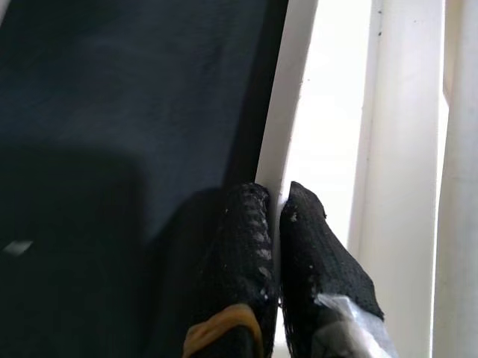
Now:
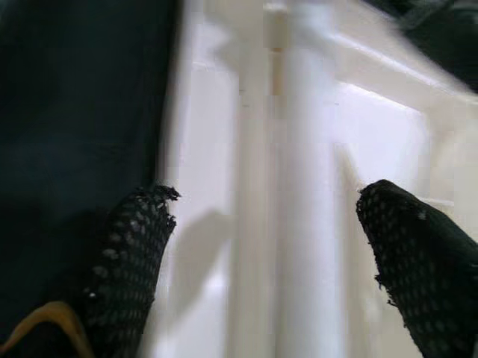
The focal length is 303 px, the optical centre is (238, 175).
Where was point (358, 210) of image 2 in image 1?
on the gripper
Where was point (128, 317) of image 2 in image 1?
on the gripper
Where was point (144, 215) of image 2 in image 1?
on the gripper
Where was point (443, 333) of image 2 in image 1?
on the gripper
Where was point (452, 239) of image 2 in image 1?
on the gripper
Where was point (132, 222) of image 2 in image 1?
on the gripper
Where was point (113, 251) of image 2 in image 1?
on the gripper
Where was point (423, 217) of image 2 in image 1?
on the gripper
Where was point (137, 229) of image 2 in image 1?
on the gripper
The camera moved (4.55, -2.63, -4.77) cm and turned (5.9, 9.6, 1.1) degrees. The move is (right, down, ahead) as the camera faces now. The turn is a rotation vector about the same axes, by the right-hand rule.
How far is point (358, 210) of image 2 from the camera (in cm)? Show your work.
Match in image 1: it moves with the camera, so can't triangulate
Depth ≈ 10.0 cm
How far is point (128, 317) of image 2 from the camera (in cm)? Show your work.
Match in image 1: it moves with the camera, so can't triangulate
Depth ≈ 6.5 cm
